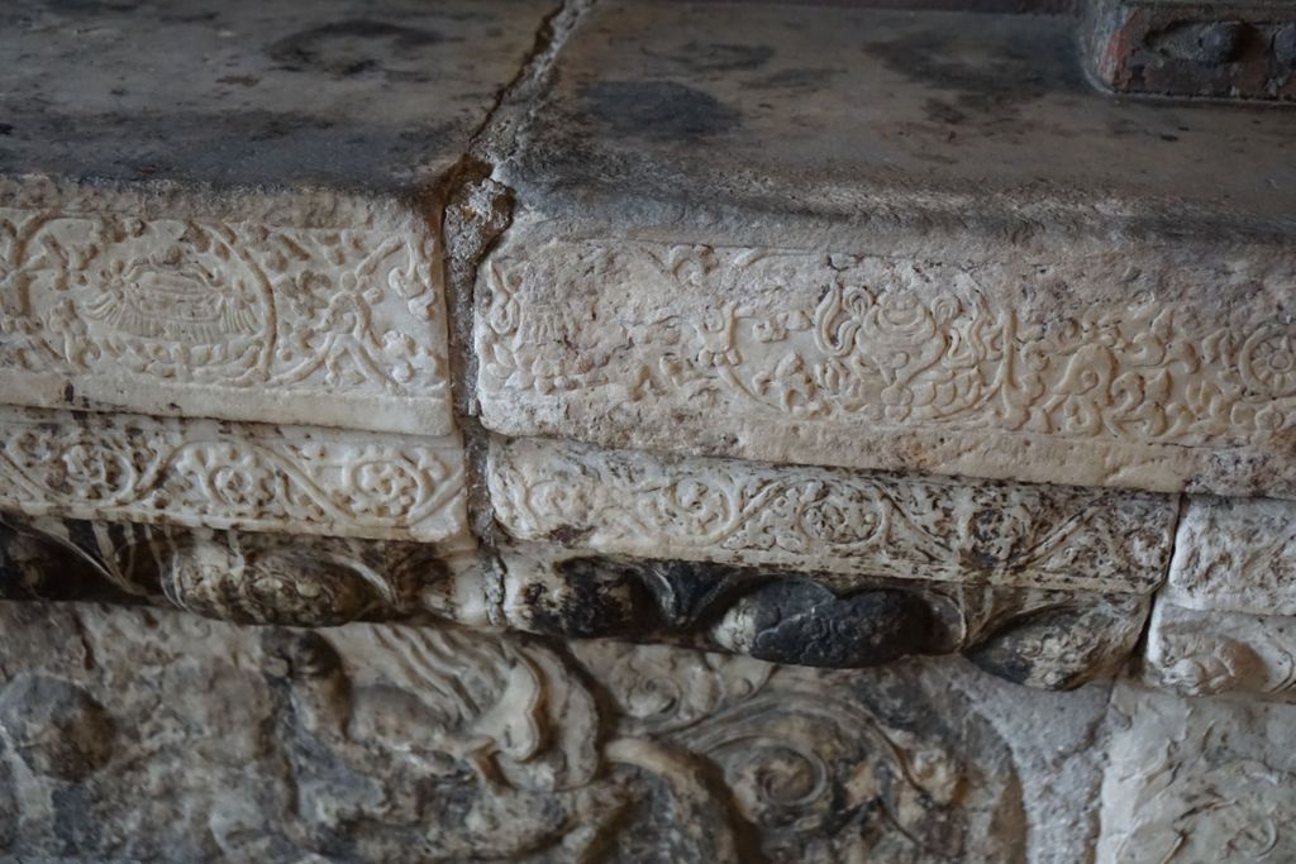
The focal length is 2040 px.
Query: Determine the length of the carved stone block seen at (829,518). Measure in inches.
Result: 25 in
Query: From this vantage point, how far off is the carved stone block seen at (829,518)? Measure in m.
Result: 1.89 m
